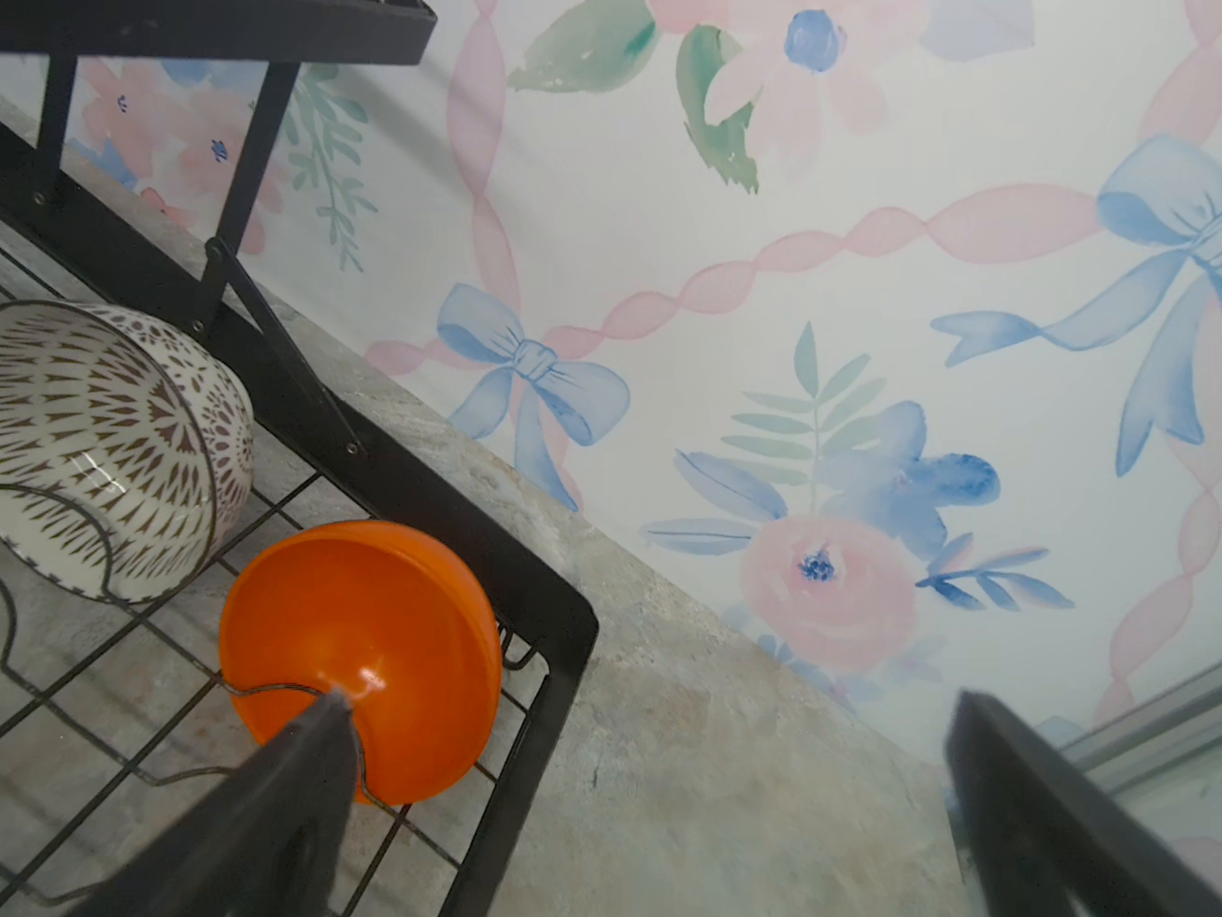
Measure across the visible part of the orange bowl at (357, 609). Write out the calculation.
True span ~ 10.7 cm
Opposite edges: (260, 554), (490, 732)
Span in the image = sqrt((490 - 260)**2 + (732 - 554)**2) = 291 px
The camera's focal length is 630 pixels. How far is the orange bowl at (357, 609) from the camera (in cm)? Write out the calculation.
Distance from the camera = focal length * true span / span in the image = 630 * 10.7 / 291 = 23.2 cm
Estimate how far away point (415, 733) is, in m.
0.256
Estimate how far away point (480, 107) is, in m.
0.376
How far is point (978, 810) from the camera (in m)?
0.087
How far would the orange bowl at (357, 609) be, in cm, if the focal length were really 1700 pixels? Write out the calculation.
Distance from the camera = focal length * true span / span in the image = 1700 * 10.7 / 291 = 62.5 cm
